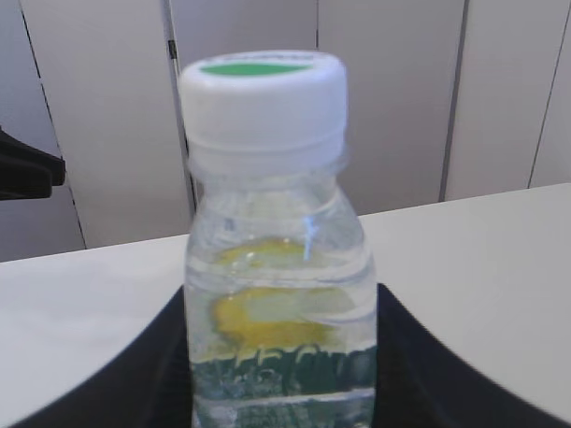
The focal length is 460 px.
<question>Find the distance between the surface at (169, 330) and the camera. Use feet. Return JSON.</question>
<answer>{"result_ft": 0.3}</answer>
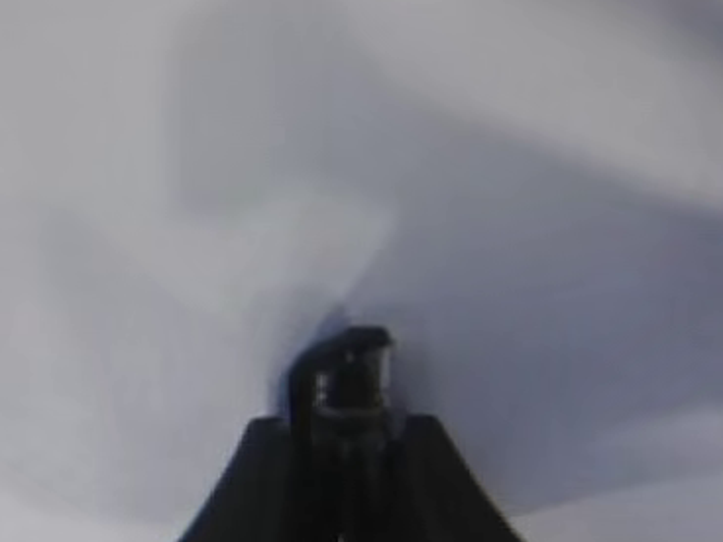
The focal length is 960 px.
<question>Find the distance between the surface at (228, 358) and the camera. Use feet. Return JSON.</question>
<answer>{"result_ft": 0.4}</answer>
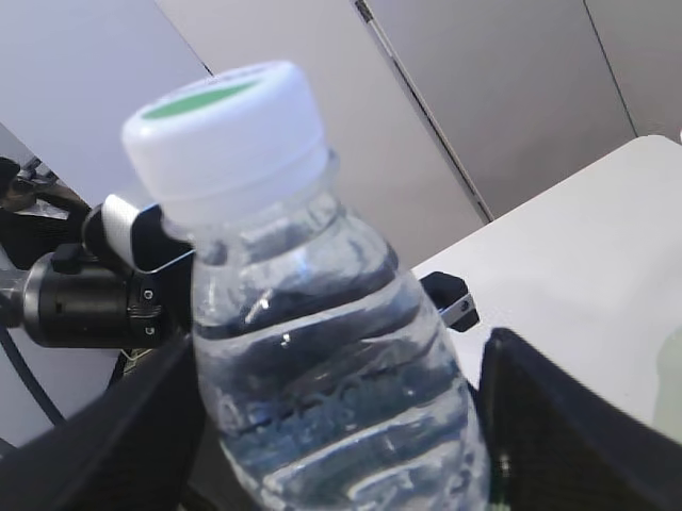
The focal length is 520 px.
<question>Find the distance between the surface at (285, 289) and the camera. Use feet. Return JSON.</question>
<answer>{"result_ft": 0.4}</answer>
